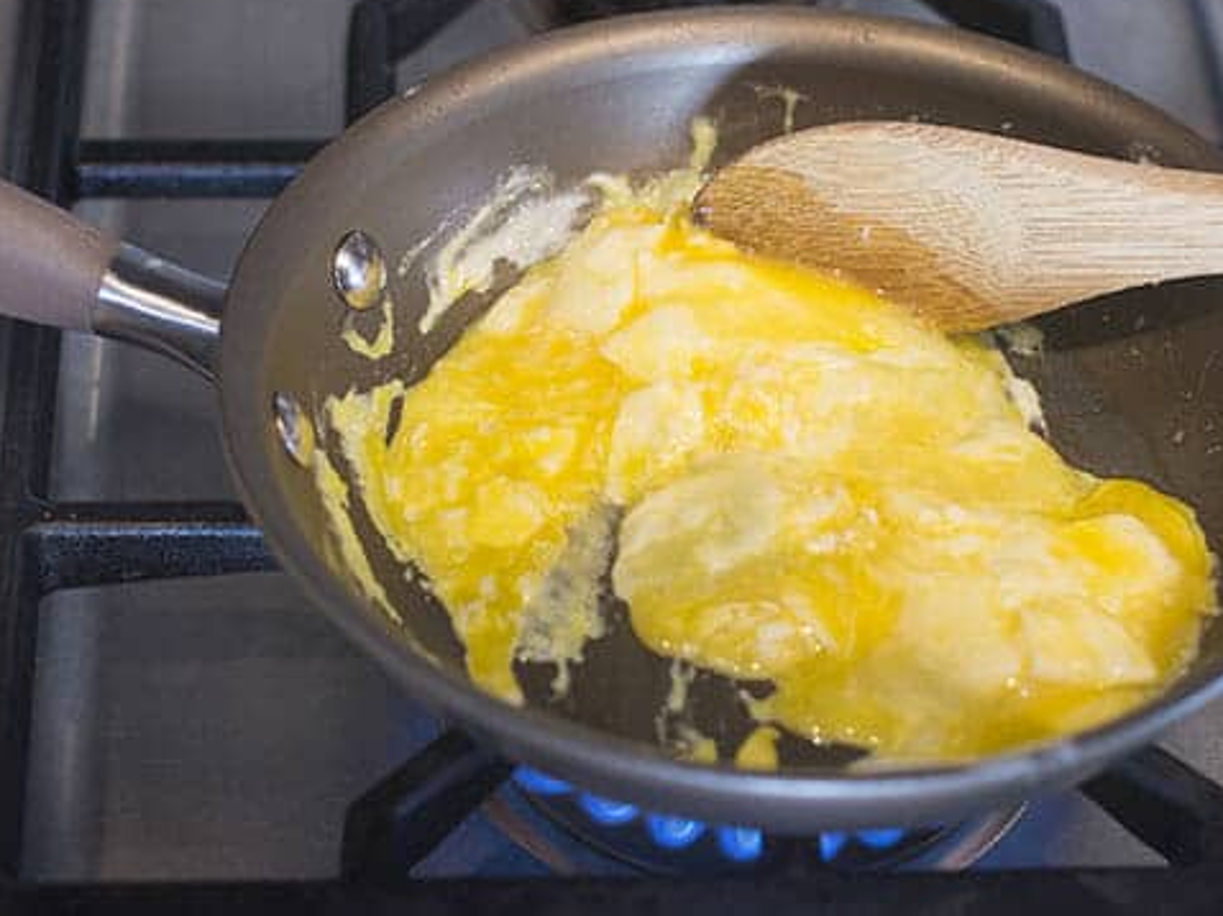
the spot at (1045, 469) distance from lens: 61.5cm
est. distance the pan rim at (607, 745) to the scrambled egg at (771, 502): 10.8cm
depth reading for the metal ferrule on handle at (159, 308): 56.9cm
far object the pan rim at (607, 745) vs the spot at (1165, 26): The spot at (1165, 26)
distance between the gas burner at (712, 845) and the metal ferrule on handle at (159, 308): 14.6cm
the spot at (1004, 234) distance from viewpoint: 60.8cm
real distance the spot at (1004, 234) to the spot at (1045, 469): 4.9cm
real distance the spot at (1165, 26) to the spot at (464, 564): 26.7cm
